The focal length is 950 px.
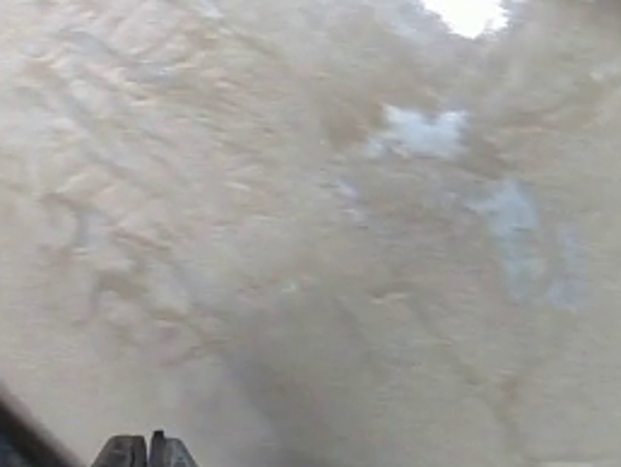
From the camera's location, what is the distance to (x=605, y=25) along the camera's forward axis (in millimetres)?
163

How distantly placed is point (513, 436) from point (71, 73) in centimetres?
10.9

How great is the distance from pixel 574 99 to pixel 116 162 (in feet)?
0.28

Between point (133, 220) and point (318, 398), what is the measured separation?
5.1 centimetres

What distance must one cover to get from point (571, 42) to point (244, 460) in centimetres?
9.3

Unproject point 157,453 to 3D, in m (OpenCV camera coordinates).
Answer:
(-0.022, 0.032, 0.134)

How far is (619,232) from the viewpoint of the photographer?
0.533 feet

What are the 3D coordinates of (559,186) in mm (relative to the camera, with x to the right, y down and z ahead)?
(40, -7, 165)

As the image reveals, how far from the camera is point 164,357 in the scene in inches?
7.32

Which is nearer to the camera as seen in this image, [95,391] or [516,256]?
[516,256]

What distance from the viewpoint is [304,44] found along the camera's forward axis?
0.18 meters

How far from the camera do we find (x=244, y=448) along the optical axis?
0.595 feet

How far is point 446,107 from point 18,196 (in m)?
0.09

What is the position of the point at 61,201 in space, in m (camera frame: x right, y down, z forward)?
(-0.051, -0.007, 0.192)

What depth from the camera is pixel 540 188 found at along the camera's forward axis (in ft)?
0.54

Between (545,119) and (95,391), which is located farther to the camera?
(95,391)

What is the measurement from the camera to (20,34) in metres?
0.19

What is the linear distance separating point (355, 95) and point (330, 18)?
0.01 metres

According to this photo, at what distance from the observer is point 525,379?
0.17 metres

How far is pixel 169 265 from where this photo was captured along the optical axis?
185 millimetres
